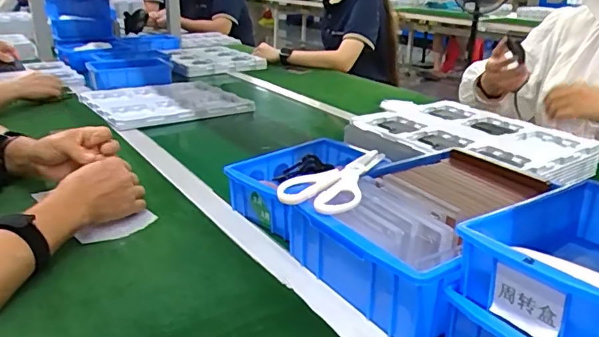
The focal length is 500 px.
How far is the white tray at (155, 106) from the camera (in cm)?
120.5
